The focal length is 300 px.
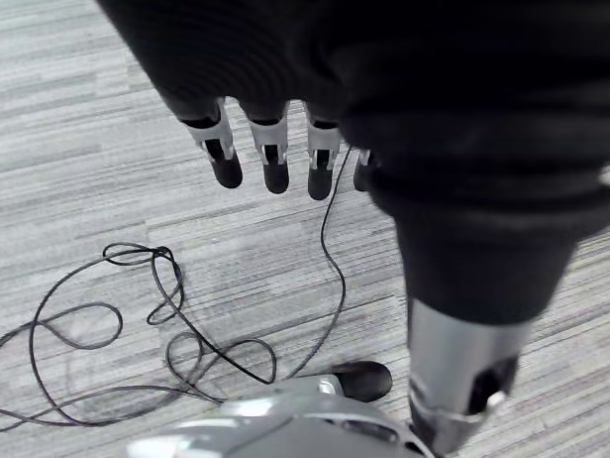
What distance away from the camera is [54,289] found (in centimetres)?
53.8

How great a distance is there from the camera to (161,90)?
8.0cm

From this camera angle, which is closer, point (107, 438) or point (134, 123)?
point (107, 438)

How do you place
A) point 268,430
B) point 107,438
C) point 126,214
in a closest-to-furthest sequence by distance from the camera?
point 268,430 → point 107,438 → point 126,214

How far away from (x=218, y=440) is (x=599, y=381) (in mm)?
659

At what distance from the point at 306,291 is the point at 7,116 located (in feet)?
2.53

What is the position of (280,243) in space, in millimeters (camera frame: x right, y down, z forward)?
(-48, 29, 589)

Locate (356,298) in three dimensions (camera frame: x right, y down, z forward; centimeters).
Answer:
(9.8, 13.2, 55.2)

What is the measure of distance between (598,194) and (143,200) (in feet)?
2.22

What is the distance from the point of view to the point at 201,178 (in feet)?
2.08

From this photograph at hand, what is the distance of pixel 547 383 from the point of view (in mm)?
500

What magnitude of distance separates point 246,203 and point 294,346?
0.30m

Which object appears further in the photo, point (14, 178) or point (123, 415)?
point (14, 178)

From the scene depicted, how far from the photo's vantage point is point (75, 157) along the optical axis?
646 mm

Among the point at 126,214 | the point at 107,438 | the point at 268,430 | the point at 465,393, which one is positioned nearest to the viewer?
the point at 465,393

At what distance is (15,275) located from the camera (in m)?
0.55

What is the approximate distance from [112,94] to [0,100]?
255 millimetres

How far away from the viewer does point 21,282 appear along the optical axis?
54.1cm

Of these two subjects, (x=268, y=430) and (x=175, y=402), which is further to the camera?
(x=175, y=402)

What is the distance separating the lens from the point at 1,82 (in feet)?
2.37

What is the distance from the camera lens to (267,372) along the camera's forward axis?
502 millimetres

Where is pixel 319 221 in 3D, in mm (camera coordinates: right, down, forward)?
(30, -15, 610)

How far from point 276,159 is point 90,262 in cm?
52.3
